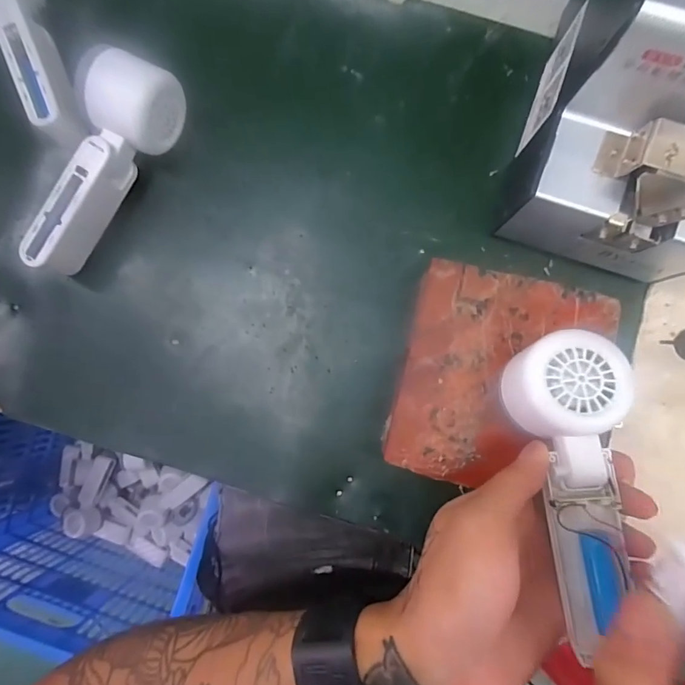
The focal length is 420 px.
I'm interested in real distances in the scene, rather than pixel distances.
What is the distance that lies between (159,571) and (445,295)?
0.858 metres

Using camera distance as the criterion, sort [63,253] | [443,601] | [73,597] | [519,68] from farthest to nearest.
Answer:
[73,597] > [519,68] > [63,253] > [443,601]

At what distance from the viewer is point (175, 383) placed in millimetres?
320

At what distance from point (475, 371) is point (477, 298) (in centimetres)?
4.9

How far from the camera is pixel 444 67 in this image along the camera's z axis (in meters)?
0.330

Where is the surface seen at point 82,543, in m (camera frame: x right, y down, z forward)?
(-0.524, 0.406, 0.837)

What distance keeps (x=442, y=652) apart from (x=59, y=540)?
901 millimetres

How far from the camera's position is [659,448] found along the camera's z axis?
0.309 m

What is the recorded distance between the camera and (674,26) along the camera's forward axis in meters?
0.189

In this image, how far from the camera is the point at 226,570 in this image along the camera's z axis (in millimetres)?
435

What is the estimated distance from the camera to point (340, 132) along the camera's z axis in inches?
13.27

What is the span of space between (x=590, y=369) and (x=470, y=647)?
149mm

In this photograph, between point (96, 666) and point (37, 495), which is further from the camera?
point (37, 495)

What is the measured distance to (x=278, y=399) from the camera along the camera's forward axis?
0.322m

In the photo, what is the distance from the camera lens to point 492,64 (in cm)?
33.1

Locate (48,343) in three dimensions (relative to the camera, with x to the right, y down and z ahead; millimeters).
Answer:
(-226, 1, 321)

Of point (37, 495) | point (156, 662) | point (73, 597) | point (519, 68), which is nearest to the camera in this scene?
point (156, 662)

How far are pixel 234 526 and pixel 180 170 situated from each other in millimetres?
363

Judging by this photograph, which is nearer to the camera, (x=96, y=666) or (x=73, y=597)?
(x=96, y=666)

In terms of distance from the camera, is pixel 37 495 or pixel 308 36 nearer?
pixel 308 36

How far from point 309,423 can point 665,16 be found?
0.297 meters

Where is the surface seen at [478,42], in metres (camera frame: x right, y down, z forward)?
(0.106, -0.233, 0.330)

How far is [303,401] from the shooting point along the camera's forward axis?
0.320 m
